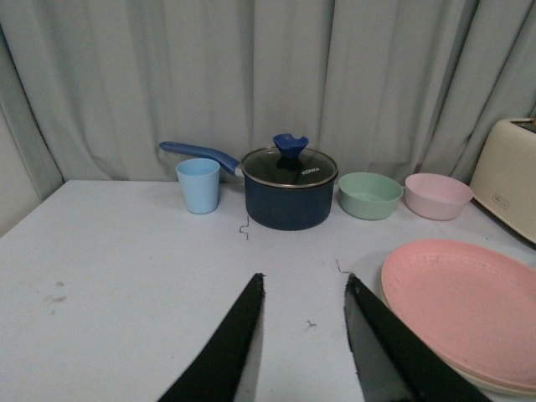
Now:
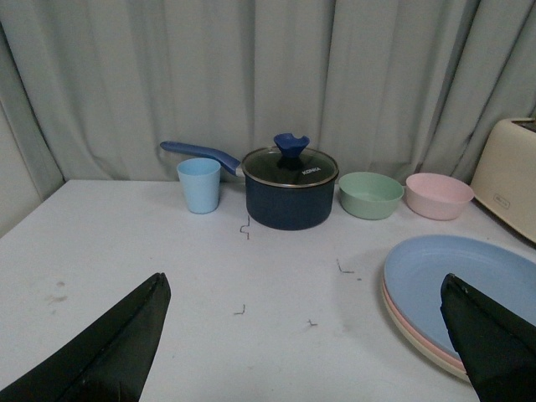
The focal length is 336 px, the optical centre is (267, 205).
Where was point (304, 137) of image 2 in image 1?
[303, 138]
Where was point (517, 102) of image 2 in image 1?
[516, 102]
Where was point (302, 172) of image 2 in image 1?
[302, 173]
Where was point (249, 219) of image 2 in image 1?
[249, 220]
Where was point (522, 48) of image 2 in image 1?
[520, 49]
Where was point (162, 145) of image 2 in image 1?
[161, 145]
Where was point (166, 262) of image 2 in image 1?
[165, 262]
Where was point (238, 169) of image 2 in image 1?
[237, 169]
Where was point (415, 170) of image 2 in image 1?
[414, 170]
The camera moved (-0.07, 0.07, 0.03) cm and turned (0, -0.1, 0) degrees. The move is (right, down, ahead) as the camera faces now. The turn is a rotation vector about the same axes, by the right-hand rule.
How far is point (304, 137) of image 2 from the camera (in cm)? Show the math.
Match in image 1: (303, 138)
Lens distortion: small
Corrected for the turn = (303, 138) rotated by (0, 0.1, 0) degrees = (304, 138)
Parallax in y = 138 - 137 = 1 px, too small to triangulate
Estimated depth: about 57.0 cm
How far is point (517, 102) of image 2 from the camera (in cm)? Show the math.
Match in image 1: (516, 102)
Lens distortion: small
Corrected for the turn = (516, 102) rotated by (0, 0.1, 0) degrees = (517, 102)
Parallax in x = 517 - 517 = 0 px, too small to triangulate
Estimated depth: about 59.8 cm
